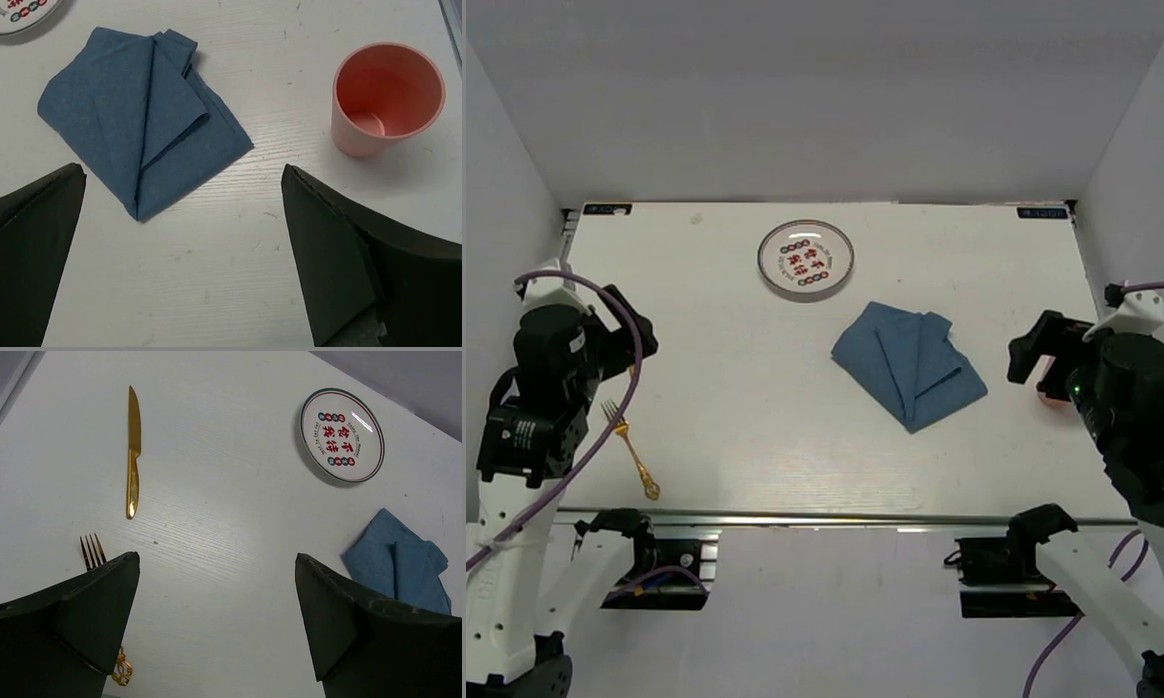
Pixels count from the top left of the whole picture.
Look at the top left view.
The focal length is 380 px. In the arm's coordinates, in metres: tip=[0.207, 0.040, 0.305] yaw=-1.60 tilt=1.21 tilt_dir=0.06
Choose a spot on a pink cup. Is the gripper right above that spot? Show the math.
Pink cup: pixel (387, 98)
Spot straight below the gripper: (249, 225)
Offset right in the image ≈ 0.151 m
Offset up in the image ≈ 0.125 m
Image right, in the arm's axes = (cos(yaw), sin(yaw)) = (cos(-1.60), sin(-1.60)) = (-0.029, -1.000)
Image up, in the arm's axes = (-sin(yaw), cos(yaw)) = (1.000, -0.029)
Move = offset right · image right + offset up · image up = 0.151 · (-0.029, -1.000) + 0.125 · (1.000, -0.029) = (0.121, -0.155) m
Goal = tip + move = (0.207, 0.040) + (0.121, -0.155) = (0.328, -0.115) m
Length of the move = √(0.121² + (-0.155)²) = 0.197 m
Lined up (within 0.02 m)? 0.197 ≥ 0.02, so no
